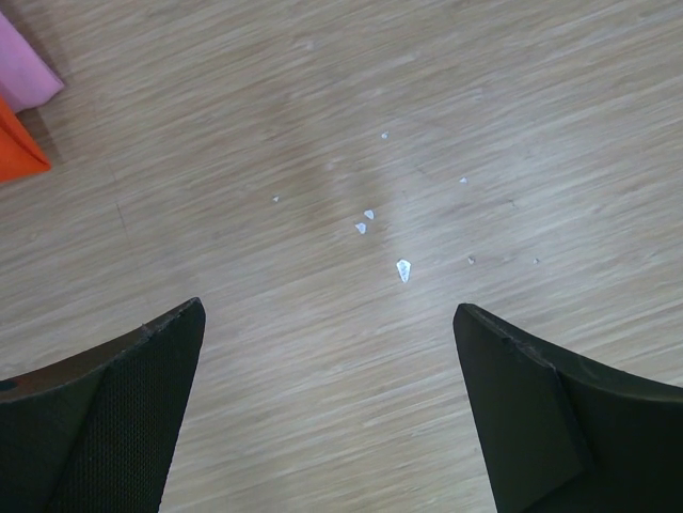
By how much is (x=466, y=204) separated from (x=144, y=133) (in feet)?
0.70

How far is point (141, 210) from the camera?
0.28 m

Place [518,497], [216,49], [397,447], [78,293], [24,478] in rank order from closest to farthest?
[24,478] → [518,497] → [216,49] → [78,293] → [397,447]

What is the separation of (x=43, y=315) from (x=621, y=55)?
422 mm

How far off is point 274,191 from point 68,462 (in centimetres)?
21.8

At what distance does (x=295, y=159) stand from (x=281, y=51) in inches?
2.58

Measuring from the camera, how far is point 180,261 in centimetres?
28.5

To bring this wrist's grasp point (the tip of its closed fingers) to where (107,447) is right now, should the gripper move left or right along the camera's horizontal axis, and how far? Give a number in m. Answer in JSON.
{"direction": "left", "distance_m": 0.045}

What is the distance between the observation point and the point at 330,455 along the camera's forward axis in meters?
0.32

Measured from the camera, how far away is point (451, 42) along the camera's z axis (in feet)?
0.84

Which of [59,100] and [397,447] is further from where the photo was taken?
[397,447]

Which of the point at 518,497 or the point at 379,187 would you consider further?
the point at 379,187

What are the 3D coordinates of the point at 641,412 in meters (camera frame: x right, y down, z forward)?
(0.044, 0.022, 0.060)

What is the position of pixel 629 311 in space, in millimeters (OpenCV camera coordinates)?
(206, 38, 298)

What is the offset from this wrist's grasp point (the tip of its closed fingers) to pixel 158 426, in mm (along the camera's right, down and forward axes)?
(-45, 26, -40)

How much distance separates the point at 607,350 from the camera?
304mm

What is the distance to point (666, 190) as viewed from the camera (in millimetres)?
279

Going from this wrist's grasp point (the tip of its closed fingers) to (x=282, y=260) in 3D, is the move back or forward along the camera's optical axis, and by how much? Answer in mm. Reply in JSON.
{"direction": "forward", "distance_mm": 137}

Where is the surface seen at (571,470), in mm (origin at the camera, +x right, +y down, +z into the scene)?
(43, 40, 78)

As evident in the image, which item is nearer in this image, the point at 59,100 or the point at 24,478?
the point at 24,478

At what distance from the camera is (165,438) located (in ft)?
0.37

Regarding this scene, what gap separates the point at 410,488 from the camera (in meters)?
0.33

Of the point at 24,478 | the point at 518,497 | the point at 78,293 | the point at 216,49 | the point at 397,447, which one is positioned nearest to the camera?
the point at 24,478

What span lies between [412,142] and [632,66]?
0.478 ft

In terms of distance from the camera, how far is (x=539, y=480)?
0.09 metres

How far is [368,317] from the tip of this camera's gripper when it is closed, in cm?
15.0

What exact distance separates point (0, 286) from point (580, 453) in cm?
35.1
